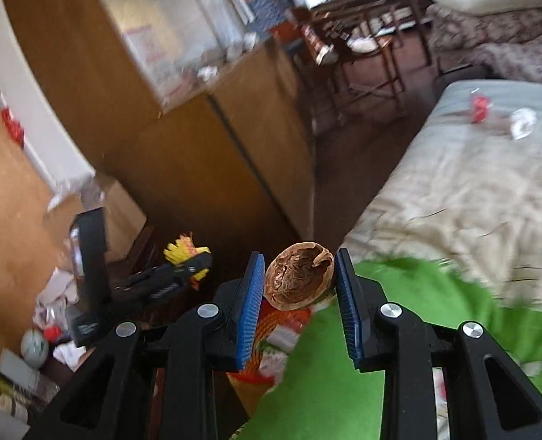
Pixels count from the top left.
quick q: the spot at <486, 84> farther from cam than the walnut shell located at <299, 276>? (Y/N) Y
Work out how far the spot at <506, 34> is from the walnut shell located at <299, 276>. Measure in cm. About 163.6 centimeters, straight-line.
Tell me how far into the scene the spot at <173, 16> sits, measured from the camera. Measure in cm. Looks like 74.0 centimeters.
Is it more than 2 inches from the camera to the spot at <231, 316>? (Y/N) Y
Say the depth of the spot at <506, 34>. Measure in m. It's roughly 0.755 meters from the lens.
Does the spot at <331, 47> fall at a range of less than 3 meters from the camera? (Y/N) Y
